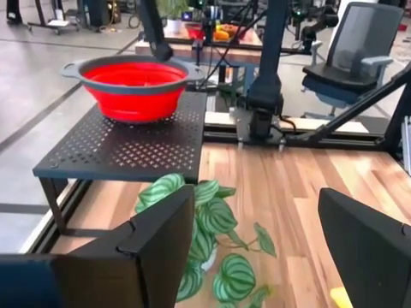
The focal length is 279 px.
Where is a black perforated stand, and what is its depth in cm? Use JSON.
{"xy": [122, 146], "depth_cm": 43.5}
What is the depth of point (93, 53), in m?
4.357
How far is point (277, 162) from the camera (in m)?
0.692
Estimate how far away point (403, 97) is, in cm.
69.8
